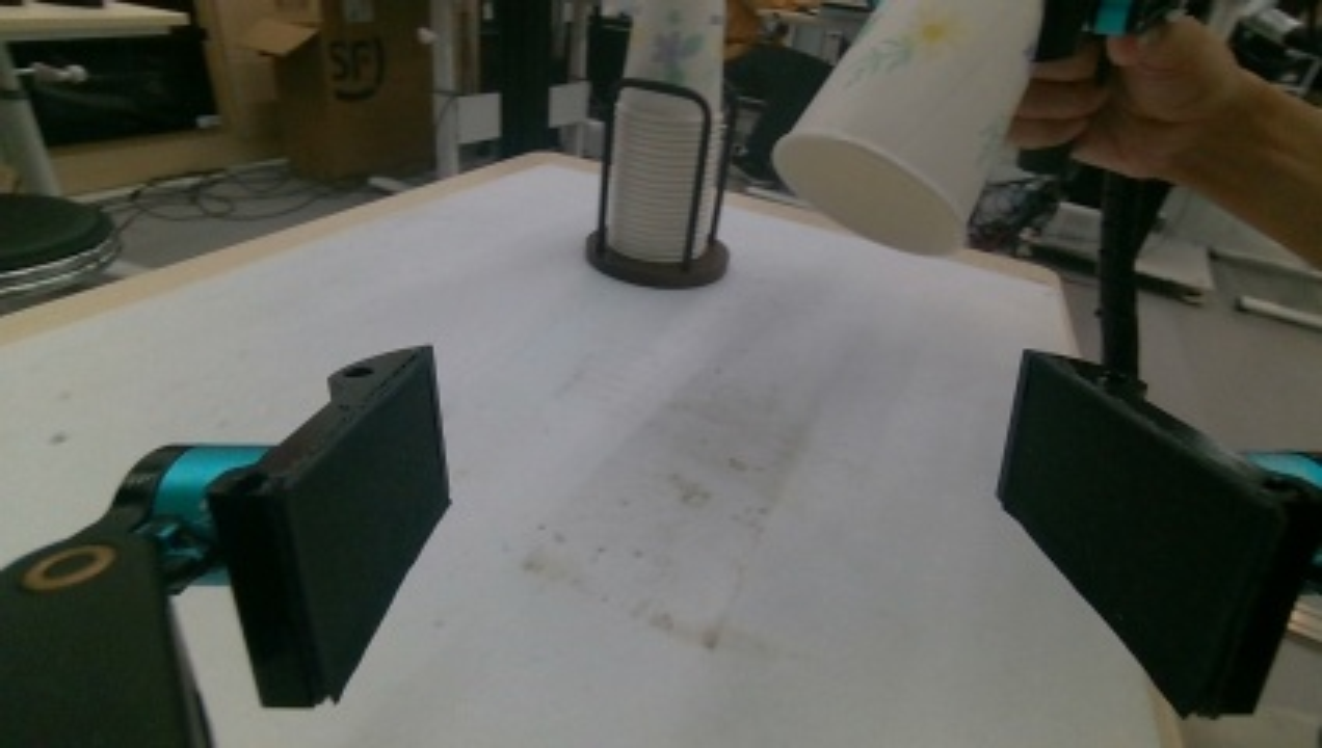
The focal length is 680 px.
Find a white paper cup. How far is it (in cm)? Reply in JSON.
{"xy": [887, 151], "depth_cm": 19.5}
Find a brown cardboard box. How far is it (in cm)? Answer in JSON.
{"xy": [350, 54], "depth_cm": 222.1}
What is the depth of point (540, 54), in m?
2.080
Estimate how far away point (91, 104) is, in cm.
205.9
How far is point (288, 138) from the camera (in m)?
2.417
